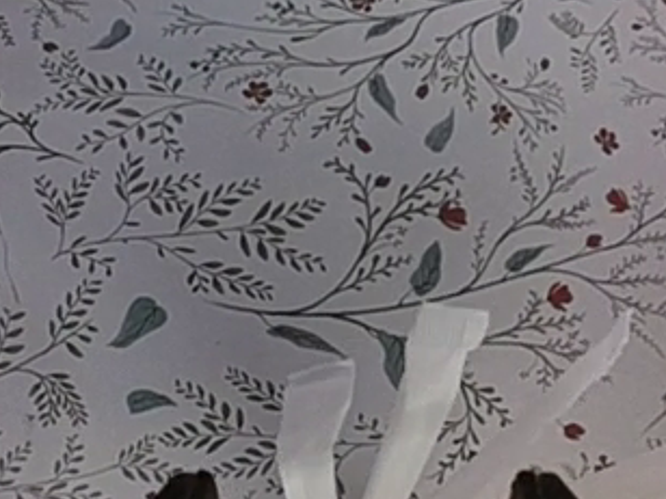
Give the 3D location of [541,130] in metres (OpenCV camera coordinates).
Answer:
(0.124, -0.069, 0.423)

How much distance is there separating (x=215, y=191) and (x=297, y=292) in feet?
0.224

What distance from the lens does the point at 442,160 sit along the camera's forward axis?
407 millimetres

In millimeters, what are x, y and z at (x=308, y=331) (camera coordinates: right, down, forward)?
(-12, 41, 365)

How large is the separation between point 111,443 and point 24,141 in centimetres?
16.6

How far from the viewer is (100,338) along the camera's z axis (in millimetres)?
349

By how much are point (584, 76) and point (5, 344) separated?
0.373 metres

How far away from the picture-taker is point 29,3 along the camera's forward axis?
0.399 meters

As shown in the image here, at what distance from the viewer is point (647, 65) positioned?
453mm

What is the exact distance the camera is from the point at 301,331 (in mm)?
365

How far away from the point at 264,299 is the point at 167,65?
0.472ft

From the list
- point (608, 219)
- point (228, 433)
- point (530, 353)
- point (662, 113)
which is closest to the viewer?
point (228, 433)

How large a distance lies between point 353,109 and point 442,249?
94 millimetres

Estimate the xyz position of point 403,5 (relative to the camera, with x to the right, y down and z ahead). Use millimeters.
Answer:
(43, -151, 436)

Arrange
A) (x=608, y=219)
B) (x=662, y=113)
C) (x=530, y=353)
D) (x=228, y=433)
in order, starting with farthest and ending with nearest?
(x=662, y=113)
(x=608, y=219)
(x=530, y=353)
(x=228, y=433)

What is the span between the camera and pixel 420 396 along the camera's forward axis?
147 mm

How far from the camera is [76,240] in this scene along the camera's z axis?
0.362 metres

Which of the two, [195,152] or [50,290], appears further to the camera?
[195,152]

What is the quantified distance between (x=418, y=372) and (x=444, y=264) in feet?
0.812

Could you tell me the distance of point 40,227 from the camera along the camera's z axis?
1.182 feet

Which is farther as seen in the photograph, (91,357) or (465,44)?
(465,44)

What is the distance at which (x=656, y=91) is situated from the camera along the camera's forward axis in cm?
44.7

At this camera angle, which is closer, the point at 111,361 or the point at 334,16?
the point at 111,361
